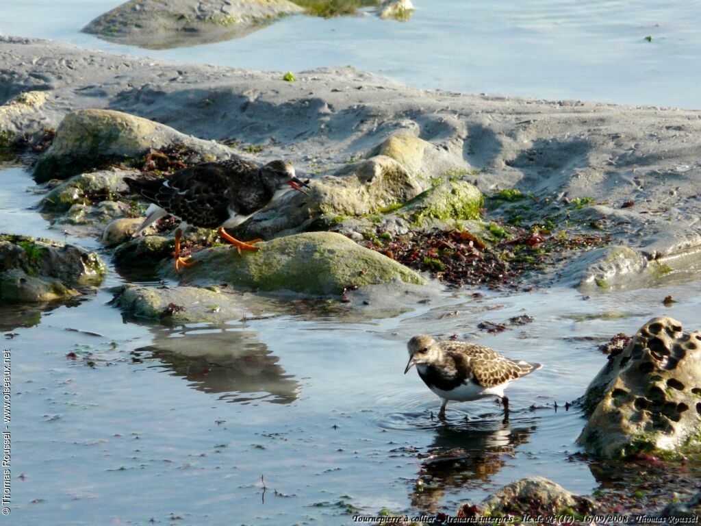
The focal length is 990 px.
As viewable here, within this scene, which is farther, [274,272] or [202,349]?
[274,272]

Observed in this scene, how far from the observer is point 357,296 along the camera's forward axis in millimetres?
9250

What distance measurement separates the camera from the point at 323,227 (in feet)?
35.2

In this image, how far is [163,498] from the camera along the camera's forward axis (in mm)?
5570

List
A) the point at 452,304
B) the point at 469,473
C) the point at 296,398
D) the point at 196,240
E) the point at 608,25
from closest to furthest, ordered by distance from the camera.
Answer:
1. the point at 469,473
2. the point at 296,398
3. the point at 452,304
4. the point at 196,240
5. the point at 608,25

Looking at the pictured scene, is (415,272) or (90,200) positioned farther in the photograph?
(90,200)

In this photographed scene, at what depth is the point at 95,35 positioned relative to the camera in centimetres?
2155

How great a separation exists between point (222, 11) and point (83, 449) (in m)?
17.9

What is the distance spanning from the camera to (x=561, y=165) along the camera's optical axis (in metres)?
12.6

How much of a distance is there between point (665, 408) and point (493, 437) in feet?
3.60

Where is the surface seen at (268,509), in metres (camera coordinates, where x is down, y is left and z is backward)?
(1.36, 0.45, -5.45)

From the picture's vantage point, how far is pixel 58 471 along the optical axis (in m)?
5.90

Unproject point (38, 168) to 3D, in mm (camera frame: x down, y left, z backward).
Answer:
(-1324, 4386, -13953)

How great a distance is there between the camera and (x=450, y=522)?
522 cm

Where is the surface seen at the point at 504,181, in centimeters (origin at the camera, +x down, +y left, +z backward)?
(-101, -192, -1241)

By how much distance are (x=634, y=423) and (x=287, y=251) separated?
4.55 m

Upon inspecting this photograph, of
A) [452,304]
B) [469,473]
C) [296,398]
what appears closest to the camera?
[469,473]

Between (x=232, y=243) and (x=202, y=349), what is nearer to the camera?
(x=202, y=349)

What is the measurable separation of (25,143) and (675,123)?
9.71m

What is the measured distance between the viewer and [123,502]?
5.52m

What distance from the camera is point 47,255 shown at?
32.1 feet

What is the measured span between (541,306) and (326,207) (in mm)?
2913

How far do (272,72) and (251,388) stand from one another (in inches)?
435
